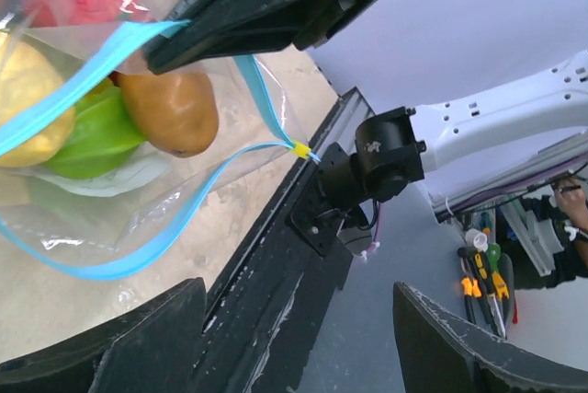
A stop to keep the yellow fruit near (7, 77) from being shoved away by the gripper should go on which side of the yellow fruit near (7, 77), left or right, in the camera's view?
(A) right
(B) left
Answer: B
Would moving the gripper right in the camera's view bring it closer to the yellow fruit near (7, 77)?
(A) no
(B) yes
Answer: A
